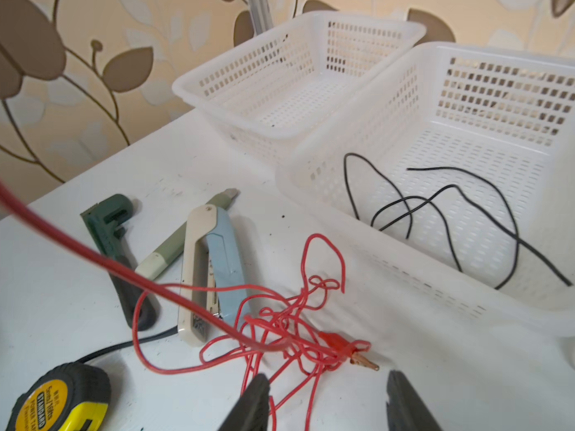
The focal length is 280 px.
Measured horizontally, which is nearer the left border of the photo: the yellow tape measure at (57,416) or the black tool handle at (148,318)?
the yellow tape measure

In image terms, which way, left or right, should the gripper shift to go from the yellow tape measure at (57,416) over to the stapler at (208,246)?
right

